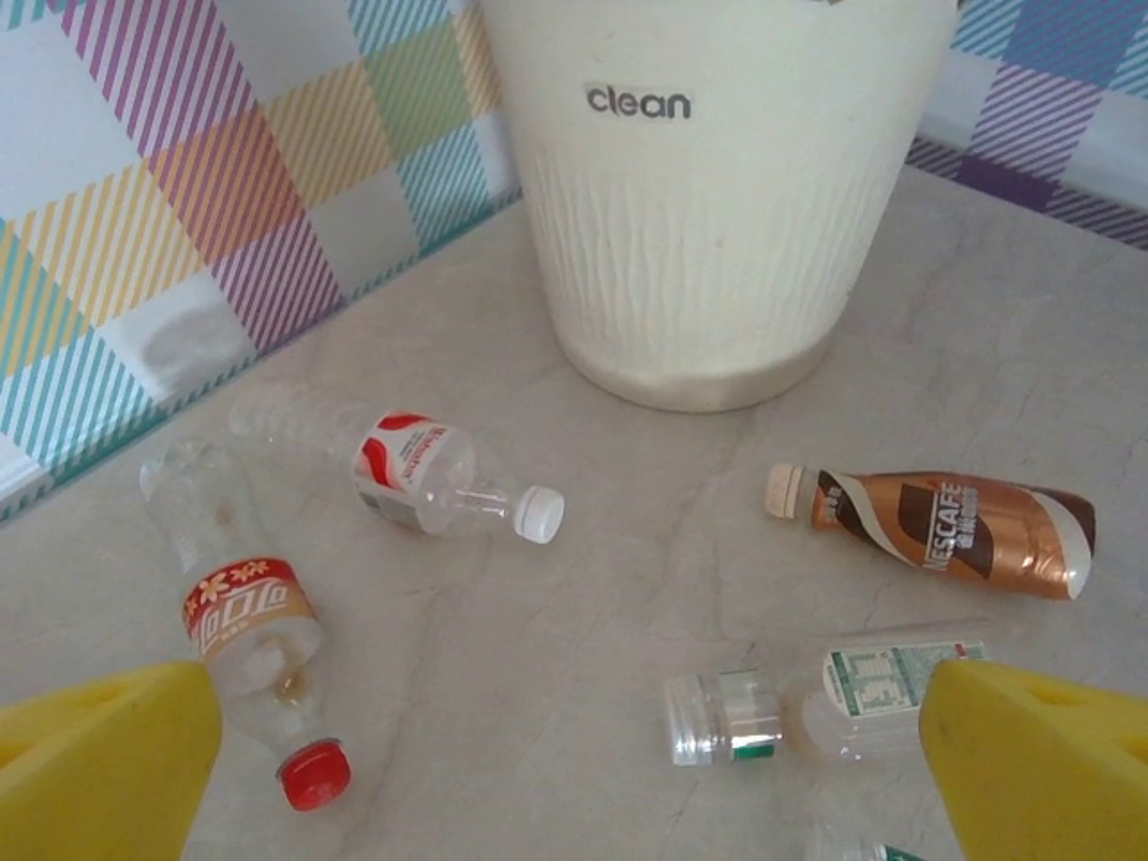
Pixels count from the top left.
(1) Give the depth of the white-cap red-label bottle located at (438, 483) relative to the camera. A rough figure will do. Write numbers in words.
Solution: forty-one centimetres
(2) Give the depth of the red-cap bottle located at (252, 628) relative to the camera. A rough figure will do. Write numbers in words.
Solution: thirty-six centimetres
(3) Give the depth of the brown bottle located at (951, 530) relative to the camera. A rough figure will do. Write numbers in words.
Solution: thirty-seven centimetres
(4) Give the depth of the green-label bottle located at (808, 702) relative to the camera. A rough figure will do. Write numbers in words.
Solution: thirty-three centimetres
